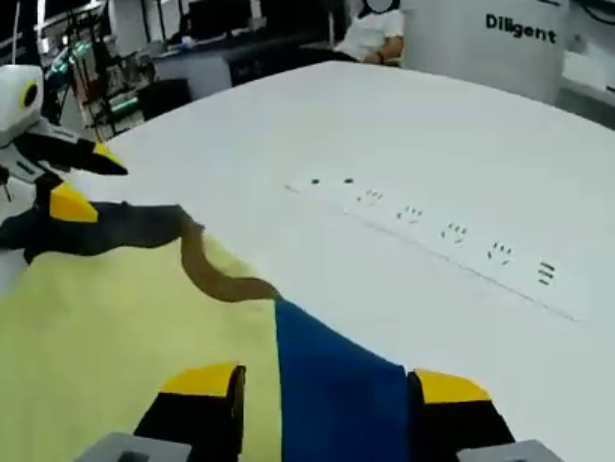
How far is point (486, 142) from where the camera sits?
14.78 inches

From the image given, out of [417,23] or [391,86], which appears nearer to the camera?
[391,86]

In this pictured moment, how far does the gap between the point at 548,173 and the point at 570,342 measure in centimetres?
24.6

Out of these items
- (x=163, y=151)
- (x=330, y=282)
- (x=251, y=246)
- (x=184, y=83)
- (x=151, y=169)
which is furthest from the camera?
(x=184, y=83)

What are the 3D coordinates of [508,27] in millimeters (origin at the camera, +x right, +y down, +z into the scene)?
(1376, -1402, 1527)

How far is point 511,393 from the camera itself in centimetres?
13.3

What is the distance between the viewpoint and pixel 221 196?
31.7 cm

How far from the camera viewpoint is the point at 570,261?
0.648 ft

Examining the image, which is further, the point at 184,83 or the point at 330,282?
the point at 184,83

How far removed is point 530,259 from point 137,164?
0.490 meters

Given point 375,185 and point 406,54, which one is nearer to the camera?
point 375,185

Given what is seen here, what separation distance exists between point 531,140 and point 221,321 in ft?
1.565

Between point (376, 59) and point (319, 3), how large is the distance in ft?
3.246

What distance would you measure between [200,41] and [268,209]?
2.700 metres

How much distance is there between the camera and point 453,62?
1960 mm

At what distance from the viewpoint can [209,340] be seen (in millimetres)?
177

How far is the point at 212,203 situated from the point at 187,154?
0.156 m

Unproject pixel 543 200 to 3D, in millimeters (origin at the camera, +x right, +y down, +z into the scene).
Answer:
(245, -30, 264)

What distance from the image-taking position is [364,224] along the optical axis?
0.854ft

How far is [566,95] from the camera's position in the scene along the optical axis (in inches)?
50.92

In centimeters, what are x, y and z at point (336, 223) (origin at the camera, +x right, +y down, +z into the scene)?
(2.4, -0.6, 26.5)

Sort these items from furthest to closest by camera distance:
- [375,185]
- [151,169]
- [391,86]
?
[391,86] > [151,169] > [375,185]

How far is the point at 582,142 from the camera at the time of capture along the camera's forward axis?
380 mm
